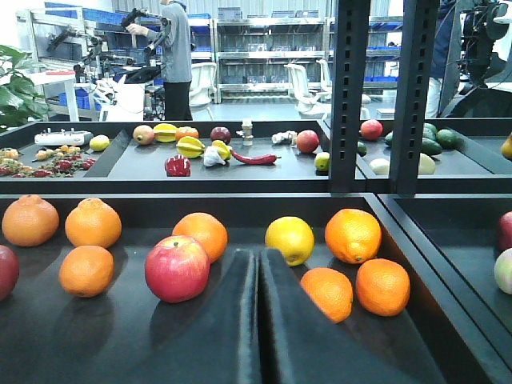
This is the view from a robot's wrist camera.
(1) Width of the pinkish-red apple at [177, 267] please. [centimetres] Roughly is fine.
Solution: I'd put it at 9 cm.
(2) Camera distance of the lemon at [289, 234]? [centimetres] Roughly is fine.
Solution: I'd say 66 cm.
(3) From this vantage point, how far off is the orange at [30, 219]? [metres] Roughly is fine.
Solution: Roughly 0.74 m.
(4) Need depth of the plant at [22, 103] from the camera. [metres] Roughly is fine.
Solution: It's roughly 2.22 m from the lens.
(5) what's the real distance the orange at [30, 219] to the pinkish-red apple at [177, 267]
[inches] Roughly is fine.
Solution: My estimate is 14 in.
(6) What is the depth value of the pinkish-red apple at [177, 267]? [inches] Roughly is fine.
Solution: About 22 in.
